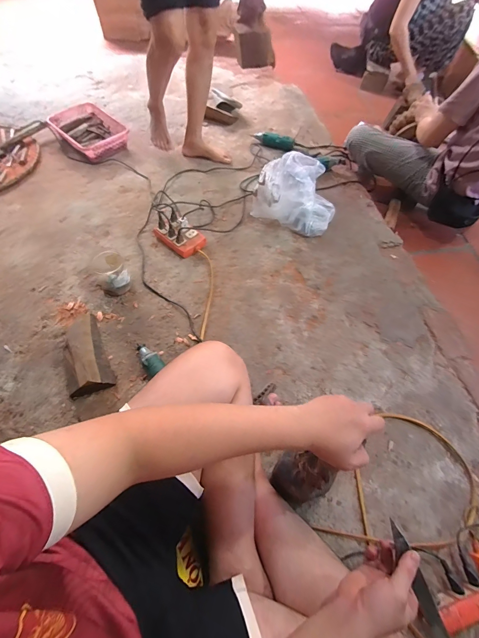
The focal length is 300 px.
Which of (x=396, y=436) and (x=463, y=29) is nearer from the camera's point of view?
(x=396, y=436)

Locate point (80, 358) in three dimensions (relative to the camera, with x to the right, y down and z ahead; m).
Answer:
(-0.398, 0.099, 0.761)

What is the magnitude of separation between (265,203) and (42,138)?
1.02m

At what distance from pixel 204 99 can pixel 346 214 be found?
2.267ft

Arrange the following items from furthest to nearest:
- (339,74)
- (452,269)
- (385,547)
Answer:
(339,74), (452,269), (385,547)

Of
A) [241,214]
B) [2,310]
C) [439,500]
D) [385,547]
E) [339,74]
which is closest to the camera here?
[385,547]

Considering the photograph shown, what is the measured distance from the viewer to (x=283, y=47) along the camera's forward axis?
1896 millimetres

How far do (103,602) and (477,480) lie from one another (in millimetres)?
788

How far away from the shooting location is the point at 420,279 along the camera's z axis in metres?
0.98

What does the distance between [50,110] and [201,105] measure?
806 mm

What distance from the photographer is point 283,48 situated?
1.89m

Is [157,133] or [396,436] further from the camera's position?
[157,133]

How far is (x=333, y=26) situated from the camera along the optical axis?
1966 mm

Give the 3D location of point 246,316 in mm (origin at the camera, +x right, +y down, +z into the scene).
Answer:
(22, -8, 918)

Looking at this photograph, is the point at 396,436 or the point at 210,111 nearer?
the point at 396,436

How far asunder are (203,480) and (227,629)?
0.647ft

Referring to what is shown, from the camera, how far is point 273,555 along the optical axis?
20.87 inches

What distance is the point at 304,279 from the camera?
1007 millimetres

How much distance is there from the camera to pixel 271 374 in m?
0.83

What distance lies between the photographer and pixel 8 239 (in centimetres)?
101.7

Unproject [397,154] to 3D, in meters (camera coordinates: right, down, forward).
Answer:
(0.573, -0.600, 1.102)

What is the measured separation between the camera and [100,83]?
1558 millimetres

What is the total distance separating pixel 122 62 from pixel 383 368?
2075 mm
